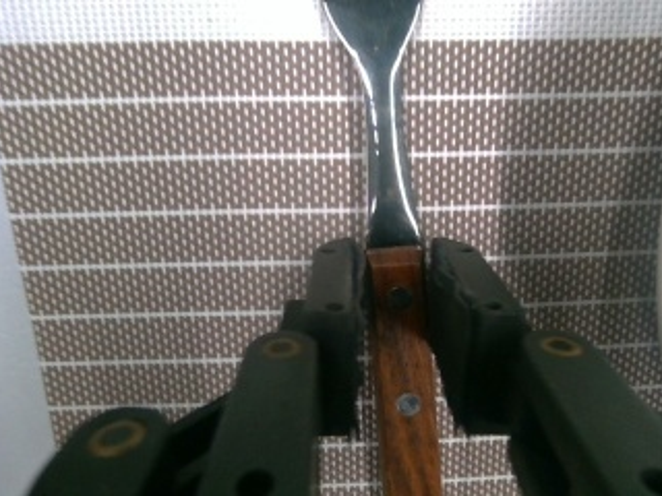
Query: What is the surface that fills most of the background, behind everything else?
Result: a brown woven mat with white stripes
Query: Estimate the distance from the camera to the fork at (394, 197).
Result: 9.7 cm.
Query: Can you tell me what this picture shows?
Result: A dark robotic gripper is positioned around the wooden handle of a metal utensil, which lies on a brown woven mat with white stripes.
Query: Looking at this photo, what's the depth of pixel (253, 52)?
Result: 9.9 cm.
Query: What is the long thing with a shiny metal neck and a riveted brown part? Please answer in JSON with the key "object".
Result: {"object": "utensil with a wooden handle"}
